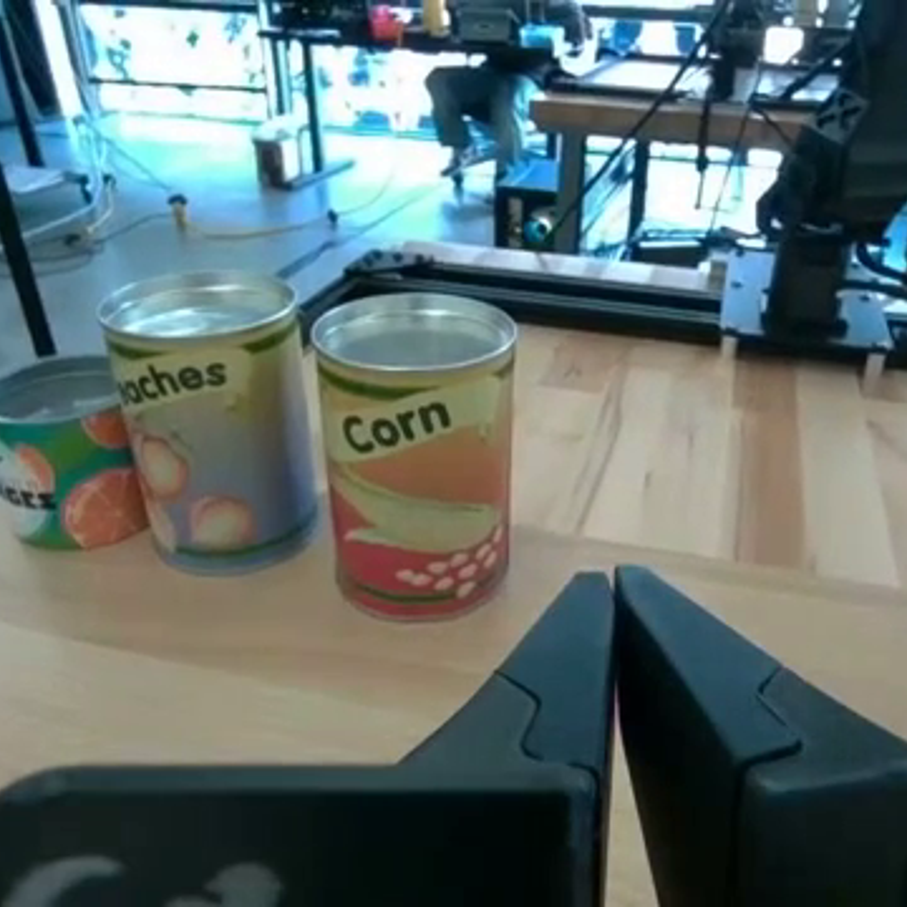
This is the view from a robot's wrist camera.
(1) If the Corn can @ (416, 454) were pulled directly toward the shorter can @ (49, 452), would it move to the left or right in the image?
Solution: Left
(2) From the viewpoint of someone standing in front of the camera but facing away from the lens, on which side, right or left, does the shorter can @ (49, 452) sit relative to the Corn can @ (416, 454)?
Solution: Left
